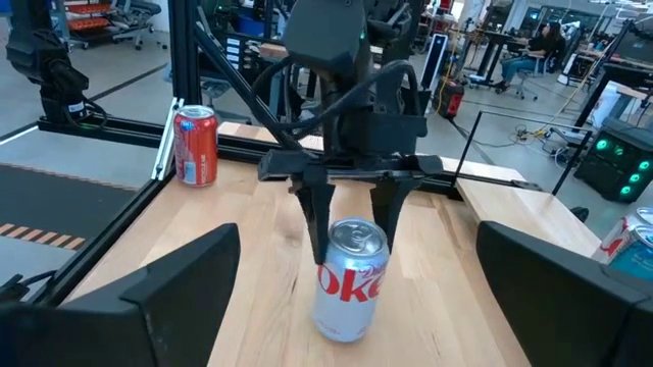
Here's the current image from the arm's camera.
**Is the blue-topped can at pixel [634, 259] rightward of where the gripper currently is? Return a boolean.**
True

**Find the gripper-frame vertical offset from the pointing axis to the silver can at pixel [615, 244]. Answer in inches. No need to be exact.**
4 down

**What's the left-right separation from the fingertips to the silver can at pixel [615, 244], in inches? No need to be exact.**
11 right

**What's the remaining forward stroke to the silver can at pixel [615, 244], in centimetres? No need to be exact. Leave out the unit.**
18

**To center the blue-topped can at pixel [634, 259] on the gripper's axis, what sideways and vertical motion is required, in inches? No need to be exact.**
10 right; 4 down

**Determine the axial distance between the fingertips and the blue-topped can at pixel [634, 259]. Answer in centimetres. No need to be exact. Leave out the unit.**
15

